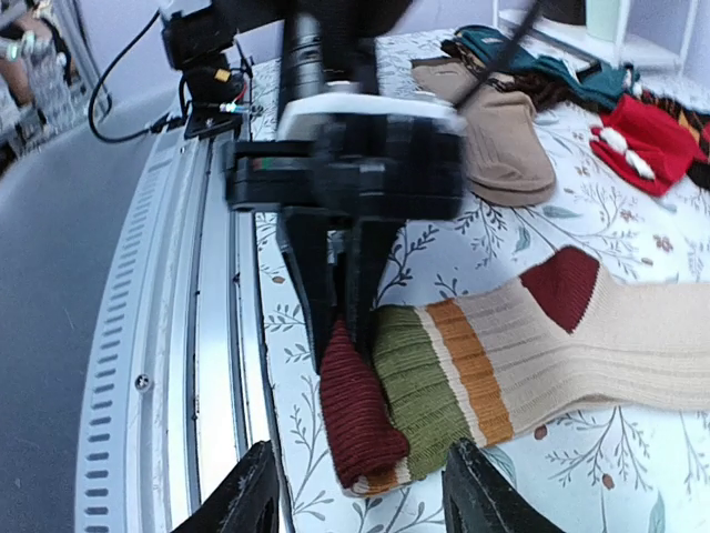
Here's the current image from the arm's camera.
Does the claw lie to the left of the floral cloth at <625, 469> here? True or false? true
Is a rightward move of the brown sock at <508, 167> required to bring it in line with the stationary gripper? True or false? false
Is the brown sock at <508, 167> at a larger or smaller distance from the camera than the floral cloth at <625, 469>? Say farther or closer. farther
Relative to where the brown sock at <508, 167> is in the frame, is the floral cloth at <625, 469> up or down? down
